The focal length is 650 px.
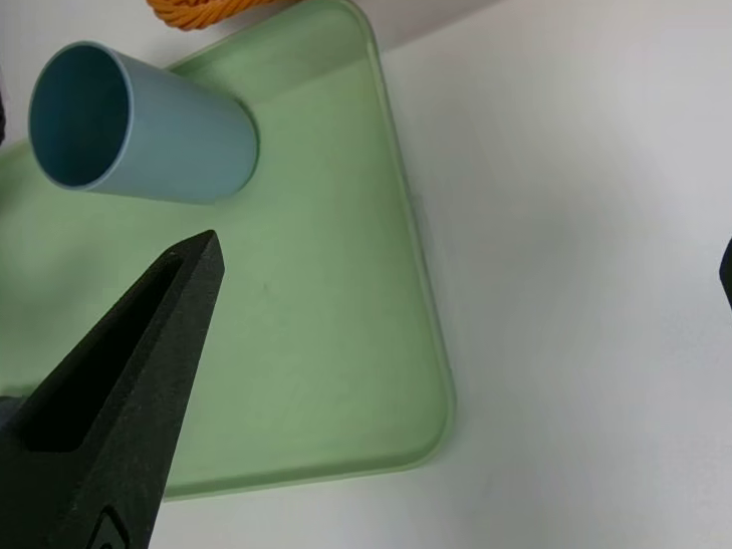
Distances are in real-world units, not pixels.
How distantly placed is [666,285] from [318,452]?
0.212 m

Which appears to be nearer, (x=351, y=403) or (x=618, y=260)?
(x=618, y=260)

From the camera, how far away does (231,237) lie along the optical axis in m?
0.413

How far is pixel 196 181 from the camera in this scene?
362 mm

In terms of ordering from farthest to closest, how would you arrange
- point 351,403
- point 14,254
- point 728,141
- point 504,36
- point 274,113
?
point 14,254 → point 274,113 → point 351,403 → point 504,36 → point 728,141

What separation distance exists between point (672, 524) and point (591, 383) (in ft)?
0.240

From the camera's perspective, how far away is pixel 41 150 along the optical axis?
337 millimetres

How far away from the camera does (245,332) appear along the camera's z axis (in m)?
0.406

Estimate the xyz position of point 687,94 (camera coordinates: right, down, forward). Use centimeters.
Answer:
(14.9, -8.3, 29.2)

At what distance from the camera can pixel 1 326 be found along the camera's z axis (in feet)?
1.692

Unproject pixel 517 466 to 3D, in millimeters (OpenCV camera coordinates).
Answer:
(78, 98, 326)

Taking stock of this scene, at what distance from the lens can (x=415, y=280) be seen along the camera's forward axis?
354mm

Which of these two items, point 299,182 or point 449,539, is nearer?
point 449,539

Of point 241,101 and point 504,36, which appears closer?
point 504,36

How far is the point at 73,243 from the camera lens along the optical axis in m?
0.481

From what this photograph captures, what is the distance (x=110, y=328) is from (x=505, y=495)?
28.1 cm

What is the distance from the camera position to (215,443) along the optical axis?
0.416 m

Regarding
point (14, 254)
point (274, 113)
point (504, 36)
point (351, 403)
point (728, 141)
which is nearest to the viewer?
point (728, 141)

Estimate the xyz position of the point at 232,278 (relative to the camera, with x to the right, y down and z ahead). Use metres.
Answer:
(-0.082, 0.003, 0.412)

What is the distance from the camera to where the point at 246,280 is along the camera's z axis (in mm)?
407

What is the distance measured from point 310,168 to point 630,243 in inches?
7.27

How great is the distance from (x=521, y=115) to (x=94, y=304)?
319 millimetres
